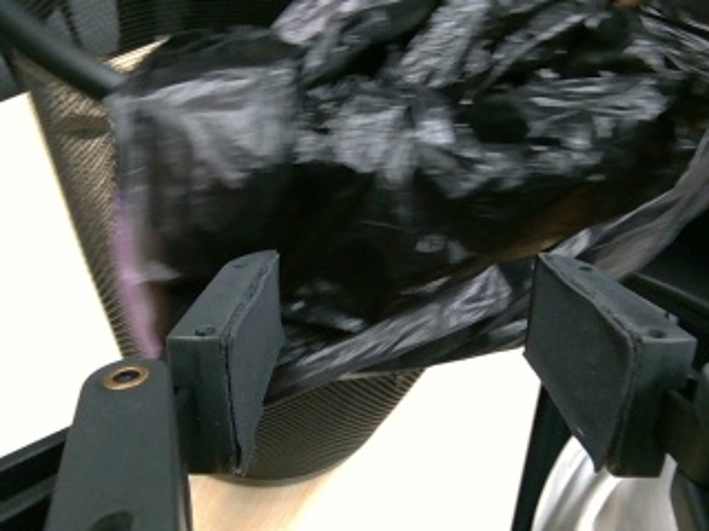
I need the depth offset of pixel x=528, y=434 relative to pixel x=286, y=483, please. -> ~2.5 inches
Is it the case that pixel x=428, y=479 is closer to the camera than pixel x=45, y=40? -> no
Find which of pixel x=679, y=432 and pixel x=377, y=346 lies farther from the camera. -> pixel x=377, y=346
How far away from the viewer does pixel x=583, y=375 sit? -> ~3.3 inches
